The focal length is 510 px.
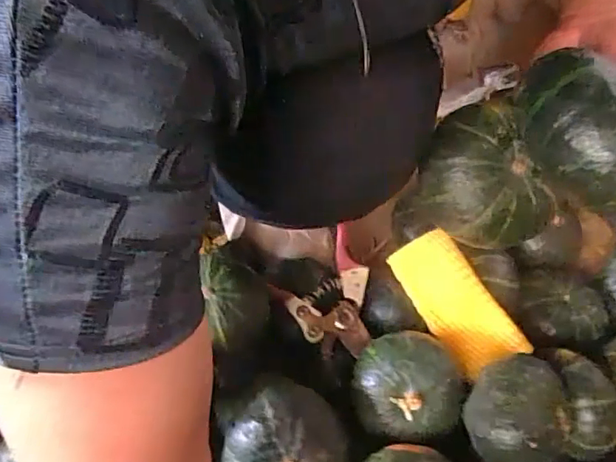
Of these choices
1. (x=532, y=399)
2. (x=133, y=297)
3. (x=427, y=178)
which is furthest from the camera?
(x=532, y=399)

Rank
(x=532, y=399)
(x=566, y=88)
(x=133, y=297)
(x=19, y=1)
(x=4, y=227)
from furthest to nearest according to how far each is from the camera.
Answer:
(x=532, y=399) → (x=566, y=88) → (x=133, y=297) → (x=4, y=227) → (x=19, y=1)

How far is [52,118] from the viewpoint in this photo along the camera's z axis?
0.137 m

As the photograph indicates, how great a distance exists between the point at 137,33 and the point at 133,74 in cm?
1.1

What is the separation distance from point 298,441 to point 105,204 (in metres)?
0.275

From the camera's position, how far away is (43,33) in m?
0.125

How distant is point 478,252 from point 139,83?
0.427 meters

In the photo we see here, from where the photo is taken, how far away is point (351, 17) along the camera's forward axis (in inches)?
7.65

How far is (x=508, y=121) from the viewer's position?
0.326 metres

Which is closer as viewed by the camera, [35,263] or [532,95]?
[35,263]

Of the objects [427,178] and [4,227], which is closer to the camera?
[4,227]

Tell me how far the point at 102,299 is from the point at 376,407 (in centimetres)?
29.6

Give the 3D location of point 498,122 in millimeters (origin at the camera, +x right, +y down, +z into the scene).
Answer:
(121, -70, 326)

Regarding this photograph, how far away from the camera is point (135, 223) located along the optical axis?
0.557 ft

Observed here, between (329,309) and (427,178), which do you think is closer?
(427,178)

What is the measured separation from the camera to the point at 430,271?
1.598 ft

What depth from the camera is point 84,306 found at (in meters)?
0.172

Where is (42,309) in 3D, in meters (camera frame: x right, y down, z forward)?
(-0.086, 0.025, 0.165)

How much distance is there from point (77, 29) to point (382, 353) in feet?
1.163

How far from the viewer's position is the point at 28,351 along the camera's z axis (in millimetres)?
175

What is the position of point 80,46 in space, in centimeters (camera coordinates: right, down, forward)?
(-5.8, -4.7, 13.1)

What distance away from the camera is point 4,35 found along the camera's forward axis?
0.402 feet

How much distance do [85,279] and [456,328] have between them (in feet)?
1.230
